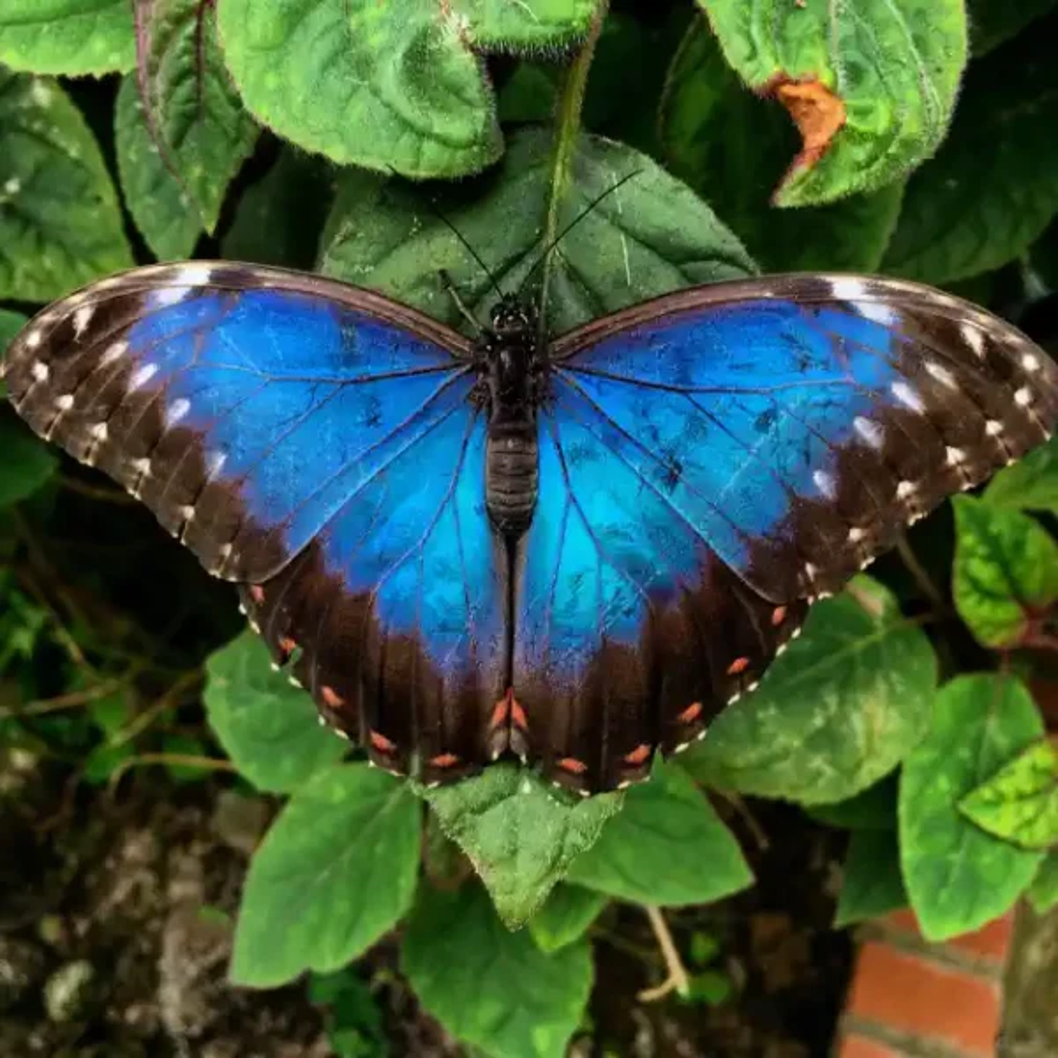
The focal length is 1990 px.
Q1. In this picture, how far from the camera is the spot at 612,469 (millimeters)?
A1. 246 mm.

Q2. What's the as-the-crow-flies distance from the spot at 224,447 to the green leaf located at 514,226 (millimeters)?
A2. 44 mm.

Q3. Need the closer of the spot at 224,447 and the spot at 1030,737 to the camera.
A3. The spot at 224,447.

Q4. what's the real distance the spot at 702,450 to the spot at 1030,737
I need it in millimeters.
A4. 89 mm.

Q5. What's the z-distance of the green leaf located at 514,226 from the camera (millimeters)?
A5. 231 mm.

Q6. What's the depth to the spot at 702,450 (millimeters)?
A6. 240 mm.

